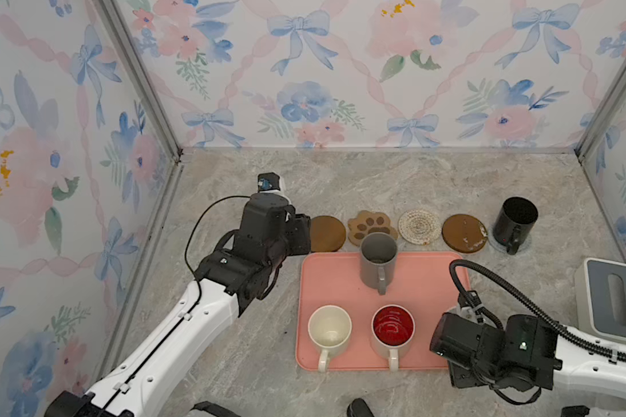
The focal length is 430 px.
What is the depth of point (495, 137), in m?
1.242
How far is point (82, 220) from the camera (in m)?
0.905
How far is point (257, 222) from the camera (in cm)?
59.9
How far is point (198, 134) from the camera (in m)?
1.231
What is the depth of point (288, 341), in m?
0.884
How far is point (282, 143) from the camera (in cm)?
125.0
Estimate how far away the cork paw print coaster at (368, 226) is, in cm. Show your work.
Edge pixels: (347, 231), (390, 221)
True size ≈ 10.8 cm
Apparent size = √((390 − 347)² + (231 − 221)²) = 44 px
Distance from the camera = focal length × true size / apparent size = 430 × 10.8 / 44 = 105.5 cm
